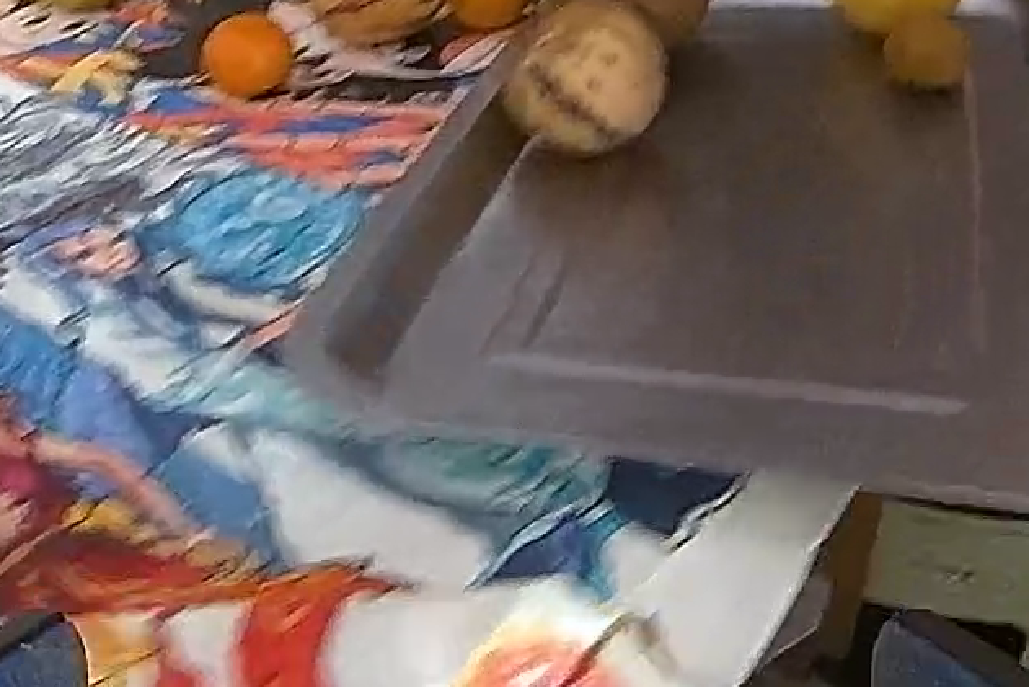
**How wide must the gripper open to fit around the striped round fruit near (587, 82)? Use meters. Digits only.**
0.043

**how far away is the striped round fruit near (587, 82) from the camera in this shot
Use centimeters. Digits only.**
34.6

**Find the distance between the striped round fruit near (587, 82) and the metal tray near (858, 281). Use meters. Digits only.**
0.097

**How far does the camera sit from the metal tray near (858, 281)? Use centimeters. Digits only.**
30.7

